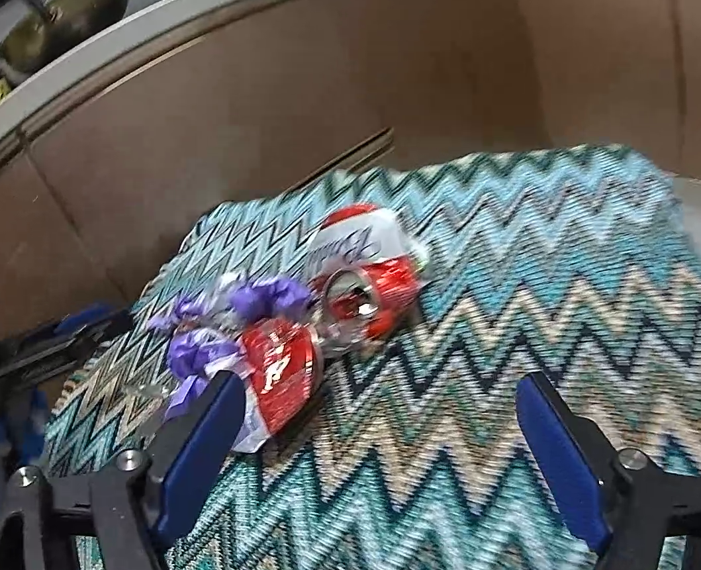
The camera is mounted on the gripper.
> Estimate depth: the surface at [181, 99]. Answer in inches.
20.4 inches.
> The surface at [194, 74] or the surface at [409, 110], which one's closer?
The surface at [194, 74].
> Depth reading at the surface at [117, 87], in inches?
17.9 inches.
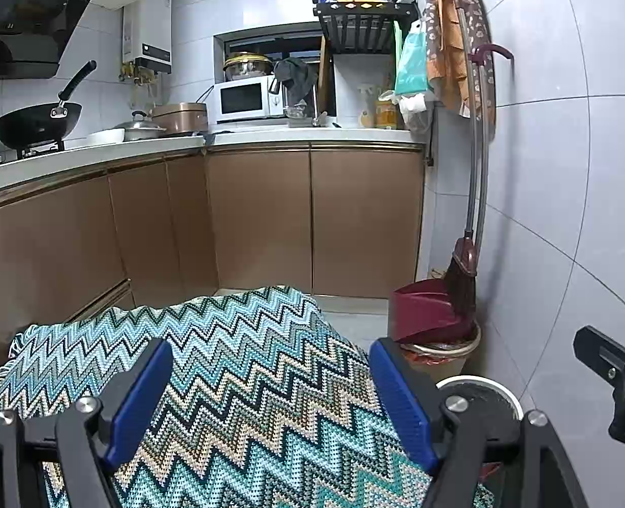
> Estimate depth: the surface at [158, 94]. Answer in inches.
63.3 inches.
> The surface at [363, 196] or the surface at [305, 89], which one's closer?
The surface at [363, 196].
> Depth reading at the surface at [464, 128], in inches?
35.0 inches.
